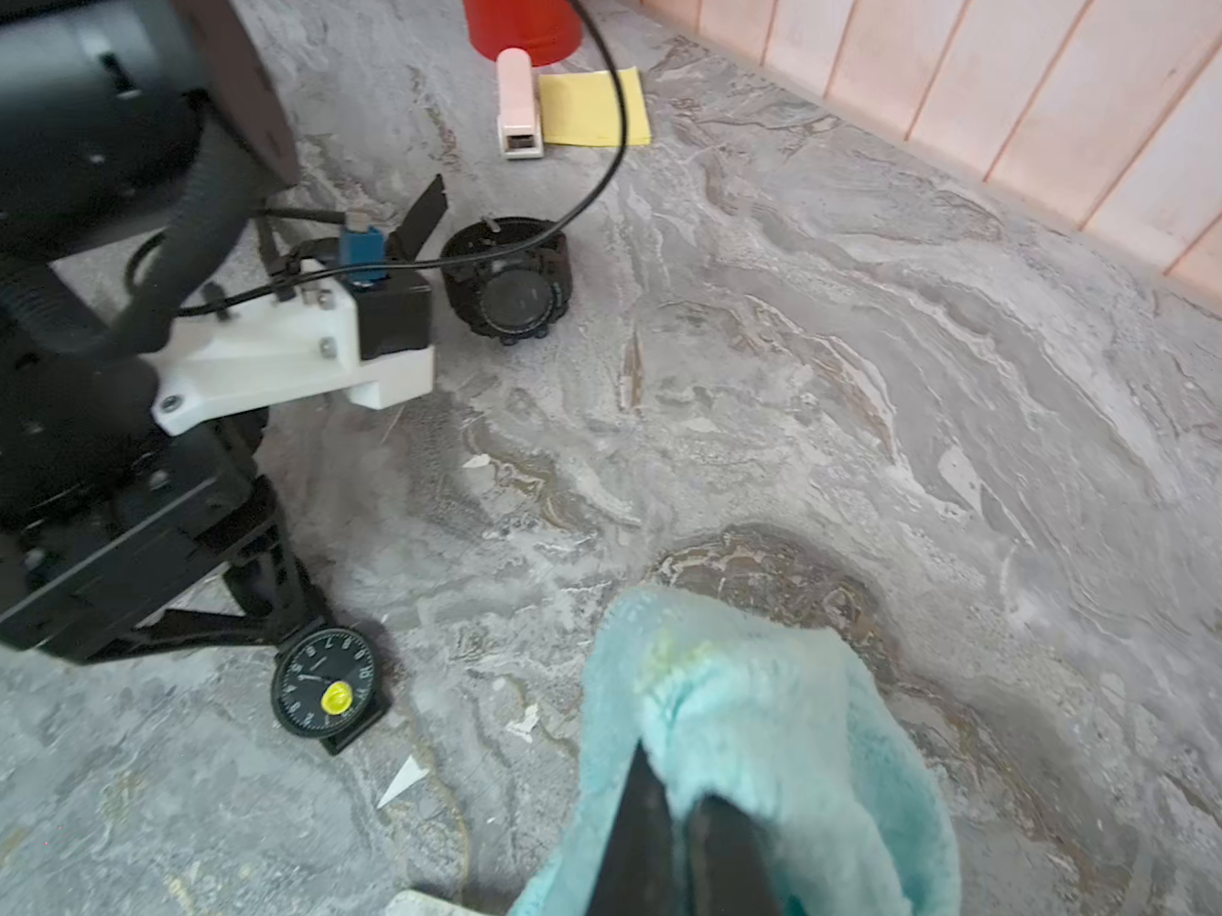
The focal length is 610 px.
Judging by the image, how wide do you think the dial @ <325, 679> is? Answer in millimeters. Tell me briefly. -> Side to side, the width of the dial @ <325, 679> is about 40mm.
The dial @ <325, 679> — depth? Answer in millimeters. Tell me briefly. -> Along the camera's viewing axis, the dial @ <325, 679> is 250mm out.
